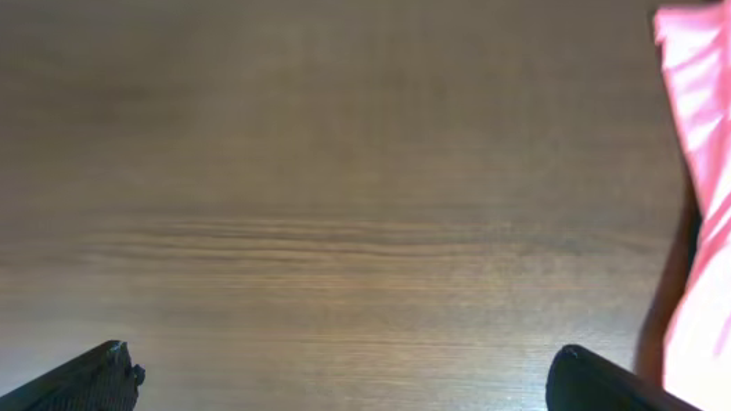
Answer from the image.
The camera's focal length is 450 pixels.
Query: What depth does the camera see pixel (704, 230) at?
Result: Around 0.352 m.
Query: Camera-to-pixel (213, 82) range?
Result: Around 0.410 m.
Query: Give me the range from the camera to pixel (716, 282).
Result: Around 0.337 m.
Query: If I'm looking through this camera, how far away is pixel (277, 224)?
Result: Around 0.389 m.
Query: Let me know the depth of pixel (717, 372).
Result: Around 0.328 m.
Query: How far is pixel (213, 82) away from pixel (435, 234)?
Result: Around 0.245 m.
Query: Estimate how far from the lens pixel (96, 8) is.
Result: Around 0.428 m.
